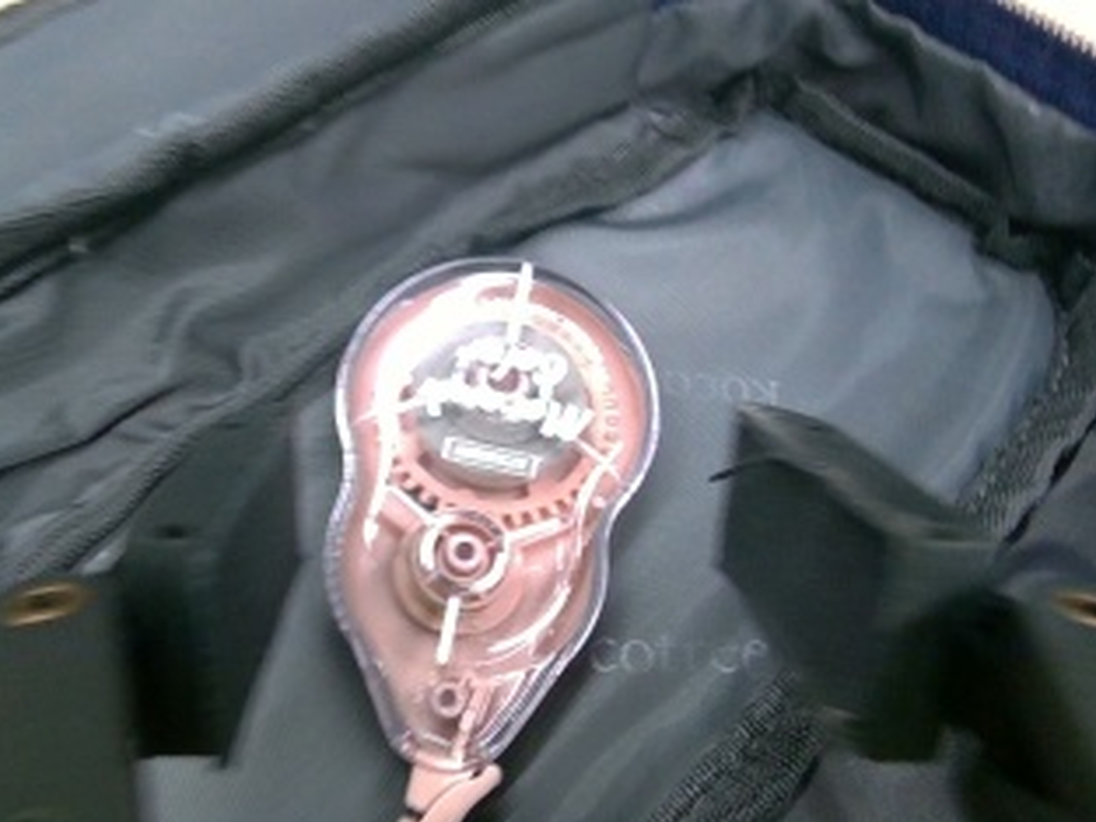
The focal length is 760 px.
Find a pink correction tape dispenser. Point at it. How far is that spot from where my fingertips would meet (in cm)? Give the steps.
Where the fingertips would meet: pixel (513, 470), depth ≈ 11.4 cm
Pink correction tape dispenser: pixel (495, 414), depth ≈ 12.0 cm
Forward = object depth - fingertip depth = 12.0 - 11.4 = 0.6 cm
Right of the fingertips ≈ -0.2 cm
Down from the fingertips ≈ -0.8 cm
Straight-line distance = √(forward² + right² + down²) = √(0.6² + (-0.2)² + (-0.8)²) = 1.0 cm
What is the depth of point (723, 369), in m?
0.138
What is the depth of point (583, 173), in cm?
15.4
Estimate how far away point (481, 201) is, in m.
0.149
